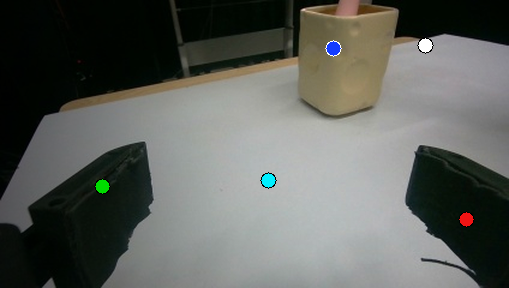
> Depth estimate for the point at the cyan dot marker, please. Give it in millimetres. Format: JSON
{"estimate_mm": 229}
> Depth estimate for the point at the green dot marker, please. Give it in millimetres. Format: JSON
{"estimate_mm": 66}
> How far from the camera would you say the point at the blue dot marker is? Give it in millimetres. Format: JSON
{"estimate_mm": 264}
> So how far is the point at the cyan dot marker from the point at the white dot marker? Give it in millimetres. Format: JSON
{"estimate_mm": 514}
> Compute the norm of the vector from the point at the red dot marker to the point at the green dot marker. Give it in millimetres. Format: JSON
{"estimate_mm": 95}
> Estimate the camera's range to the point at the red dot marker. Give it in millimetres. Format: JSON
{"estimate_mm": 68}
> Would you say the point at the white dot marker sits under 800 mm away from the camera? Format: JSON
{"estimate": true}
